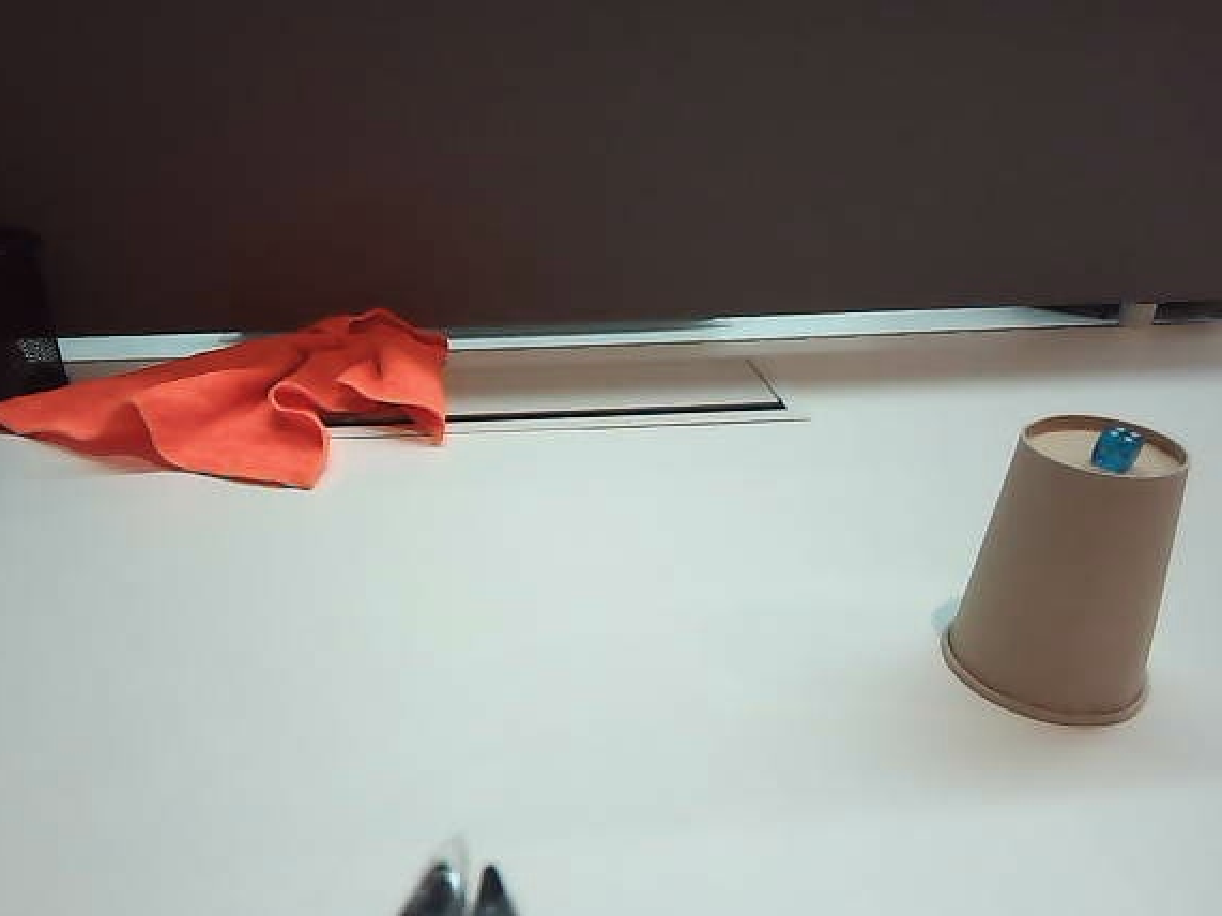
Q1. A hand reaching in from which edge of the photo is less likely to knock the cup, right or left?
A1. Left

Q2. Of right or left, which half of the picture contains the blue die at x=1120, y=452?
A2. Right

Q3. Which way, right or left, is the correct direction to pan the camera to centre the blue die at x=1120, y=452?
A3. Right

